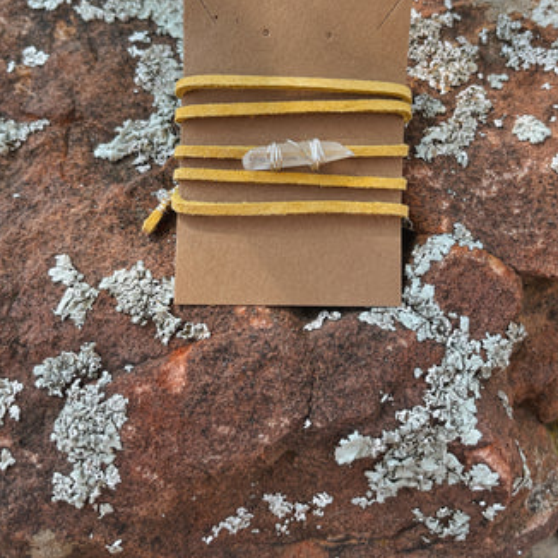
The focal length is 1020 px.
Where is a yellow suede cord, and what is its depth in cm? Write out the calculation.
Pixel: (322, 106)
Opposite edges: (175, 154), (408, 120)
Span in pixels = sqrt((408 - 175)^2 + (154 - 120)^2) = 235 px
Real span ≈ 6.2 cm
Distance from the camera = focal length * real span / span in pixels = 1020 * 6.2 / 235 = 26.9 cm
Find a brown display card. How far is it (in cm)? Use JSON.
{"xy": [295, 52], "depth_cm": 27.4}
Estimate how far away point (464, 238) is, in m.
0.274
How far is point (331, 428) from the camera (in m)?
0.258
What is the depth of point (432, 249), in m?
0.274
